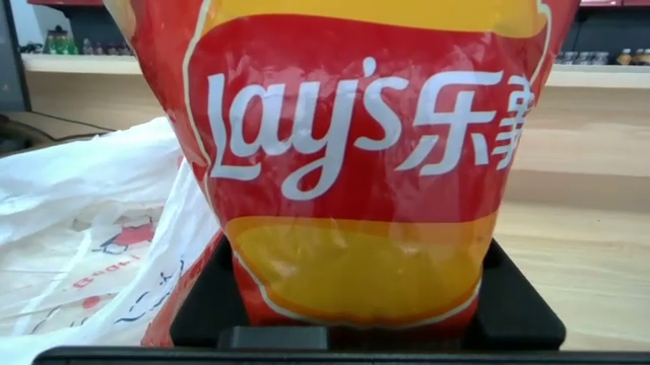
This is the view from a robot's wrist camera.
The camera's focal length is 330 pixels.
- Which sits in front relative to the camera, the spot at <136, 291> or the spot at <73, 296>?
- Between the spot at <136, 291> and the spot at <73, 296>, the one that comes first in depth is the spot at <136, 291>.
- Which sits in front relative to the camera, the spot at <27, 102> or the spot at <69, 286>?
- Between the spot at <27, 102> and the spot at <69, 286>, the one that comes first in depth is the spot at <69, 286>.
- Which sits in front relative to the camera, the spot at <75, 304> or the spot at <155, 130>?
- Between the spot at <75, 304> and the spot at <155, 130>, the one that comes first in depth is the spot at <75, 304>.
